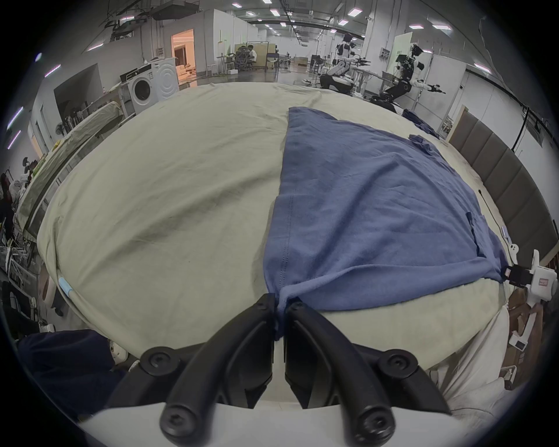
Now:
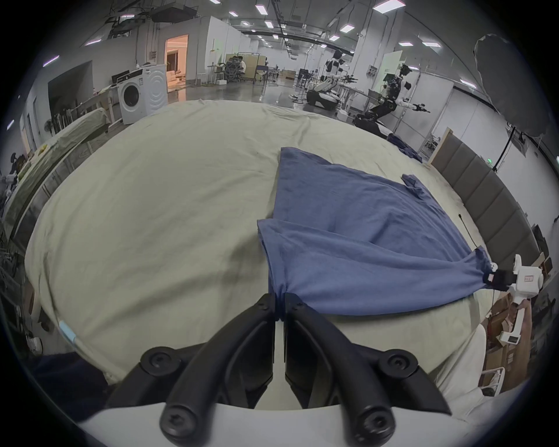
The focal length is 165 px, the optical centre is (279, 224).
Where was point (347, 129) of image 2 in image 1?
[360, 102]
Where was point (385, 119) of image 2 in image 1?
[401, 101]
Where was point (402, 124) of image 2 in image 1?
[418, 106]
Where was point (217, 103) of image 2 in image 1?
[228, 84]
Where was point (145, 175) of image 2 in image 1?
[158, 140]
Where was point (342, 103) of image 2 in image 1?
[357, 86]
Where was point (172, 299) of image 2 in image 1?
[168, 232]
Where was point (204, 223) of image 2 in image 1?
[210, 167]
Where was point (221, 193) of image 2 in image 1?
[229, 144]
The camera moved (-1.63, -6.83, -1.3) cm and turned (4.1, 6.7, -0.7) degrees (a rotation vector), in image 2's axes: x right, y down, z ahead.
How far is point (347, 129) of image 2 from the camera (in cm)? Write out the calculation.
Match in image 1: (360, 102)
Lens distortion: too large to triangulate
Depth by eye ≈ 75.0 cm
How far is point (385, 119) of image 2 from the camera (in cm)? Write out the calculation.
Match in image 1: (401, 101)
Lens distortion: too large to triangulate
Depth by eye ≈ 283.8 cm
